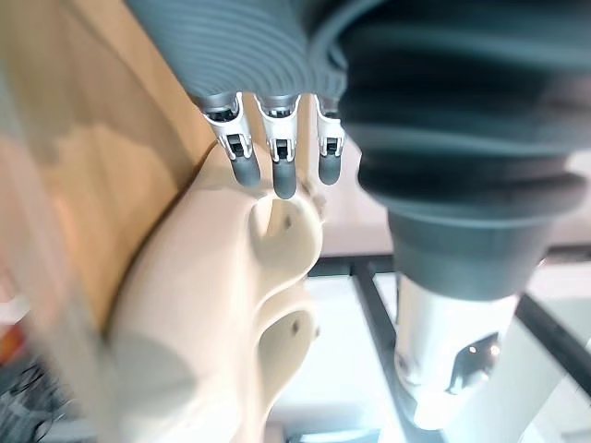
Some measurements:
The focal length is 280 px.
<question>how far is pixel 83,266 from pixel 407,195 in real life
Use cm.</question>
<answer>My estimate is 9.2 cm.</answer>
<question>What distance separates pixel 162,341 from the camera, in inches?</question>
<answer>It's roughly 3.5 in from the lens.</answer>
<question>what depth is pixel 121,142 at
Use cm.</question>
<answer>About 9.7 cm.</answer>
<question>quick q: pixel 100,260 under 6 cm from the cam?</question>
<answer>no</answer>
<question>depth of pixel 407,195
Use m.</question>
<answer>Close to 0.048 m.</answer>
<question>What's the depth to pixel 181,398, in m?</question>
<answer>I'd estimate 0.085 m.</answer>
